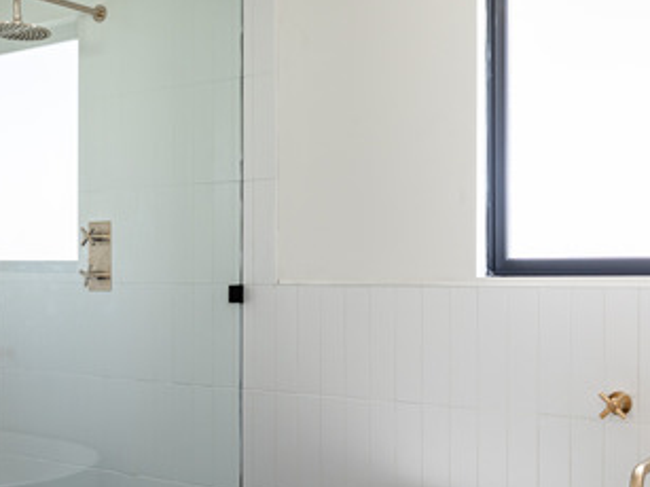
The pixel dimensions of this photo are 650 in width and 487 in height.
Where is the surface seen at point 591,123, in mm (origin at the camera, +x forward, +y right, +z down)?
(2693, 735, -331)

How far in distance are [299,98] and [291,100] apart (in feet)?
0.11

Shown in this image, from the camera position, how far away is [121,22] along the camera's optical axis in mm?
2625

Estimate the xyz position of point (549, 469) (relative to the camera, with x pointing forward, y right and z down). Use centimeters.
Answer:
(258, 60, 61)

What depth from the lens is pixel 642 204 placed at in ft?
8.60

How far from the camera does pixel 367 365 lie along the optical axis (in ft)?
9.43

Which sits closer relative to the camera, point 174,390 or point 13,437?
point 13,437

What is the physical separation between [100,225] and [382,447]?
1073 mm

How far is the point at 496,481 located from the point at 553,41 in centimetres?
126

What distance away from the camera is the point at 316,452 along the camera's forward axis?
2.95 metres

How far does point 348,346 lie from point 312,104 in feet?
2.54

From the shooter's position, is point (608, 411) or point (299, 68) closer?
point (608, 411)

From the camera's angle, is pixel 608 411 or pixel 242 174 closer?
pixel 608 411

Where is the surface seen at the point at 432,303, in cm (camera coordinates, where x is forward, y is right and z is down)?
(277, 31, 18)

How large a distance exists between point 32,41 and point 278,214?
1030mm

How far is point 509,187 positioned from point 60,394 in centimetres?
141

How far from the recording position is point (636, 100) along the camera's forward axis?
263cm

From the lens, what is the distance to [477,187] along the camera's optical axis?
8.92ft

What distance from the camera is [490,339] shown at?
2679 millimetres

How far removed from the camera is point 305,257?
301 cm

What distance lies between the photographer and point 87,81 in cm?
250
